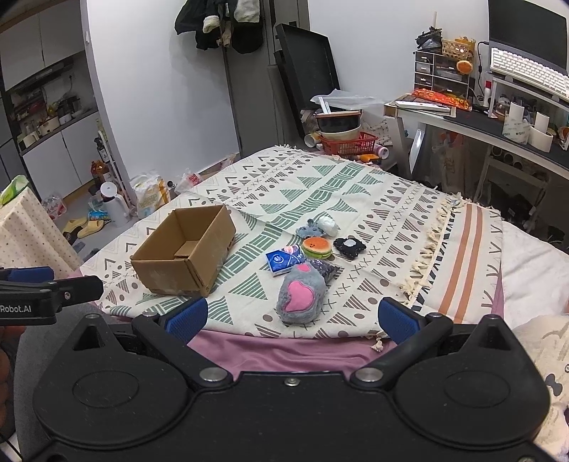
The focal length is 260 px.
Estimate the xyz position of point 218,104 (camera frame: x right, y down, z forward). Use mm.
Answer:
(-535, -947, 1724)

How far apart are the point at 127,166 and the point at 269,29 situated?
120.1 cm

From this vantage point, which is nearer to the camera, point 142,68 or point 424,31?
point 424,31

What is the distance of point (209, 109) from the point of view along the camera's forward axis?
1685mm

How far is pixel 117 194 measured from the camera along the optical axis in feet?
4.776

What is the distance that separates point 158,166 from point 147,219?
3.271 feet

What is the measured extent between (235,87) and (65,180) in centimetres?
192.6

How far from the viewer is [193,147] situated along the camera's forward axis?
172.0 cm

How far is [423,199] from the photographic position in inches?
26.08

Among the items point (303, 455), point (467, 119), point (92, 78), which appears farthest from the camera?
point (92, 78)

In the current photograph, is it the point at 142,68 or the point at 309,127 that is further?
the point at 142,68

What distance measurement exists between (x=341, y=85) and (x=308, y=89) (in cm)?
30.0

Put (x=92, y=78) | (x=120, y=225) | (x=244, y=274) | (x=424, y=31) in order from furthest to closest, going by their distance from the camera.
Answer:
(x=120, y=225)
(x=92, y=78)
(x=424, y=31)
(x=244, y=274)

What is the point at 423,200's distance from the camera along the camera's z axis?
2.162 feet

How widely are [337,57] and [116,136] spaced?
1.322 meters

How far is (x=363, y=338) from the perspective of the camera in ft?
1.315

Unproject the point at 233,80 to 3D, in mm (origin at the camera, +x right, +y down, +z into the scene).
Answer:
(-421, -1112, 1667)

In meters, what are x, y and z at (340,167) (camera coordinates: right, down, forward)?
(0.160, -0.217, 0.841)

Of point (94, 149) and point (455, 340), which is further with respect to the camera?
point (94, 149)

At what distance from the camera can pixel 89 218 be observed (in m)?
1.544

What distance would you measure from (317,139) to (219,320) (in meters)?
0.897

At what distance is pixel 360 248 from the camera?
538mm

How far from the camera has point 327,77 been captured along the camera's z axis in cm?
112.6
